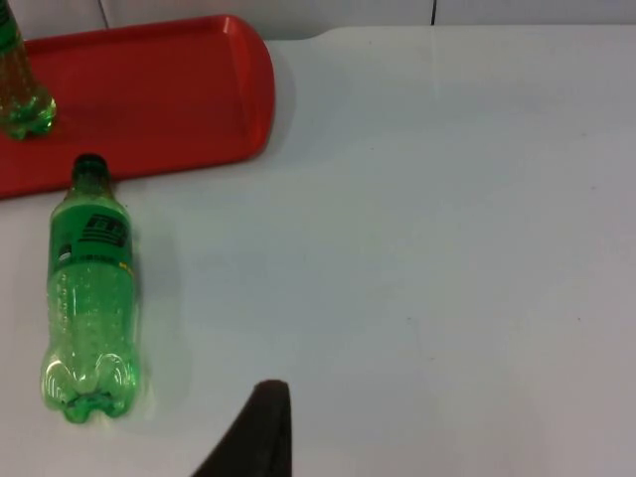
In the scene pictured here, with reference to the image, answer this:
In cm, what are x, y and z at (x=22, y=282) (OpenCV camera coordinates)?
(-24.1, 2.2, 50.1)

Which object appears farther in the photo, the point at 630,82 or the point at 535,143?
the point at 630,82

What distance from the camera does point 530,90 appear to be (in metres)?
0.638

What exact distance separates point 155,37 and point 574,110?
478 mm

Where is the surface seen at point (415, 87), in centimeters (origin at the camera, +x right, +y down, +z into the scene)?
(10.6, -17.9, 64.9)

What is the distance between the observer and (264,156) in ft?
1.932

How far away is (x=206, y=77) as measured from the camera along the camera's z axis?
2.207 ft

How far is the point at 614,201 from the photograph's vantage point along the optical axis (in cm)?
53.5

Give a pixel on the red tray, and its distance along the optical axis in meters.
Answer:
(158,93), 0.656 meters

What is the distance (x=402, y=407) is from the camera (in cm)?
41.8

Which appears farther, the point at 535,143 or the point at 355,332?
the point at 535,143

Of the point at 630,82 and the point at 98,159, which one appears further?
the point at 630,82

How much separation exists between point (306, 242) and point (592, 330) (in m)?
0.232

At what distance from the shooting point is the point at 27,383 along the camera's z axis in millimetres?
442

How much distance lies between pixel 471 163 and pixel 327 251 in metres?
0.172

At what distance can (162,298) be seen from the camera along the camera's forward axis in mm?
485

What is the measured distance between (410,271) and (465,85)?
26.2 cm

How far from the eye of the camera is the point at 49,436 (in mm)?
415
